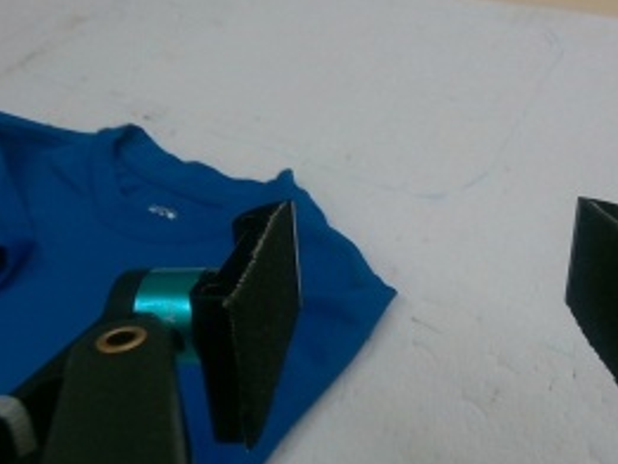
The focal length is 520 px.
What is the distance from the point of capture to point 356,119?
310mm

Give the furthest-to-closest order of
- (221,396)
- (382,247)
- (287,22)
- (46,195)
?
(287,22) > (46,195) > (382,247) > (221,396)

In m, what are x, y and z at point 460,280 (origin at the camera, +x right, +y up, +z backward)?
(0.066, -0.021, -0.217)

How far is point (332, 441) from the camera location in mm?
187

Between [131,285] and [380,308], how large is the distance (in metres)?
0.136

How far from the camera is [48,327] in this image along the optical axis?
0.843ft

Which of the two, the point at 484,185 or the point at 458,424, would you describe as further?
the point at 484,185

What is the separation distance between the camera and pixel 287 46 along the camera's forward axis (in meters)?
0.389

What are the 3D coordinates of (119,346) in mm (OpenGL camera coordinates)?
(-24, -15, -71)

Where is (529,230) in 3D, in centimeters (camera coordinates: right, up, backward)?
(10.1, 0.1, -22.5)

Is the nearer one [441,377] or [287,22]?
[441,377]

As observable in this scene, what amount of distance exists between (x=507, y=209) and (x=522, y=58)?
0.132m

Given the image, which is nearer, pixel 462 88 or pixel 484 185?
pixel 484 185

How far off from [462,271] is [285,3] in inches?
12.37

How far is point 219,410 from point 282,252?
0.032 meters

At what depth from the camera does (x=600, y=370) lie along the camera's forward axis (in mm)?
176

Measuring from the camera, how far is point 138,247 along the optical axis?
0.277 m

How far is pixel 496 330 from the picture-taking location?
19.8 centimetres

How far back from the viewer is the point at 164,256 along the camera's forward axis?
26.7 cm

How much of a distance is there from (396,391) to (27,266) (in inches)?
8.14

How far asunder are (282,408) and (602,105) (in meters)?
0.232

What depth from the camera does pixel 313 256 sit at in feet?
0.781

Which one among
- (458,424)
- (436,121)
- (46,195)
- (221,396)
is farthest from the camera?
(46,195)
